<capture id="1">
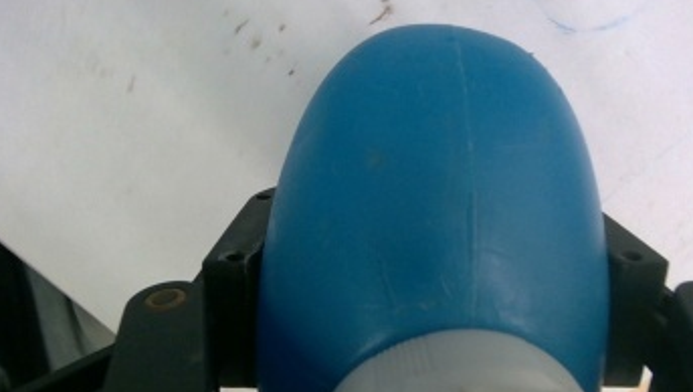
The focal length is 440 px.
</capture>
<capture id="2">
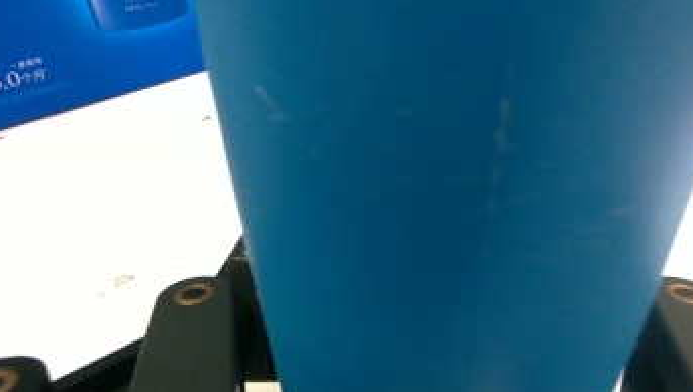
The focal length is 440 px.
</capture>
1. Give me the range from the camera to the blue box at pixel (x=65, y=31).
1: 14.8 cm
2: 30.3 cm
2
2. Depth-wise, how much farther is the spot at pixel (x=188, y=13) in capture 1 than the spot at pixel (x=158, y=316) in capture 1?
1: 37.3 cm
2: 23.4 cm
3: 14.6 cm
3
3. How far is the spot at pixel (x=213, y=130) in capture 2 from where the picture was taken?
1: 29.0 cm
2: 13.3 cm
1
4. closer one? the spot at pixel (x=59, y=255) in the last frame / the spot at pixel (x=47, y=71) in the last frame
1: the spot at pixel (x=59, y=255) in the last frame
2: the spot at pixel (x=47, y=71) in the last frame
1
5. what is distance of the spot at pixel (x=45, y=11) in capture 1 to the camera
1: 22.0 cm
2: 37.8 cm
1
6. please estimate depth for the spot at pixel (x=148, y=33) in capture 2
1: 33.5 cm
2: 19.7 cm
1
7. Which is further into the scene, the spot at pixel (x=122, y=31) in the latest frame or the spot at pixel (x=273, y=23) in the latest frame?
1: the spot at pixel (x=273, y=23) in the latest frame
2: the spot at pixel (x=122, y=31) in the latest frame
2
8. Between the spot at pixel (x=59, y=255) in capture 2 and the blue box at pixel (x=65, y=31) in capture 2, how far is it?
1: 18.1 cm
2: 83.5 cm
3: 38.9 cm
1
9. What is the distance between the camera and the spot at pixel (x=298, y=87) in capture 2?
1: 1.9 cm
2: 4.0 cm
2
